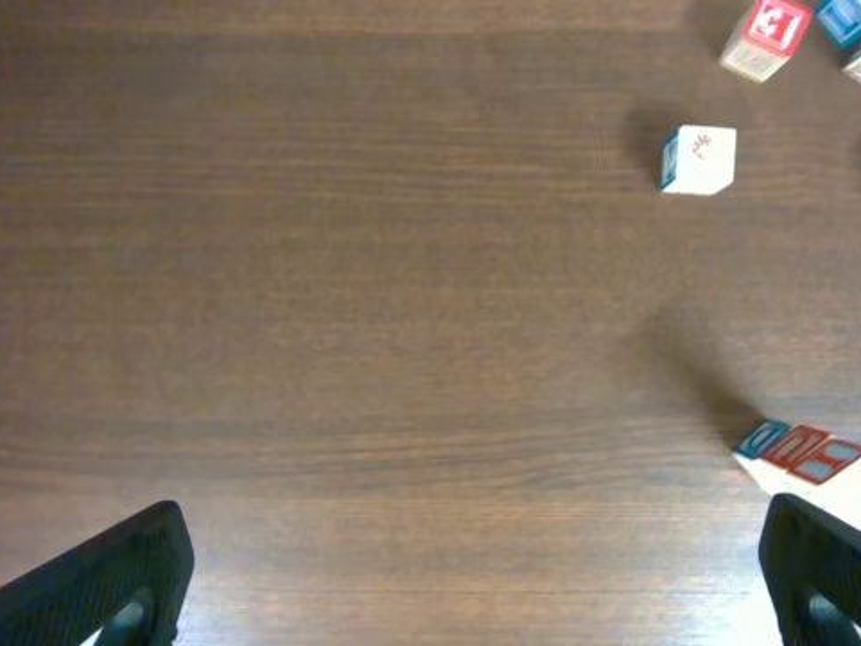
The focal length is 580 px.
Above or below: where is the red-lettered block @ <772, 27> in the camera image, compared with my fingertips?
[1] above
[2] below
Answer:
[1] above
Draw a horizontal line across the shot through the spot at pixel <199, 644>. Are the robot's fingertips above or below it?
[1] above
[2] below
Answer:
[1] above
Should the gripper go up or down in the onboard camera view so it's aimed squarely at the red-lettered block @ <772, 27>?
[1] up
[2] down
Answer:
[1] up
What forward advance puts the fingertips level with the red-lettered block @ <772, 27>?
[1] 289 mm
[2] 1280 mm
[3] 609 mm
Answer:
[1] 289 mm
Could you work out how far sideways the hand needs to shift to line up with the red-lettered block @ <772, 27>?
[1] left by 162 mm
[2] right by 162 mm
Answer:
[2] right by 162 mm
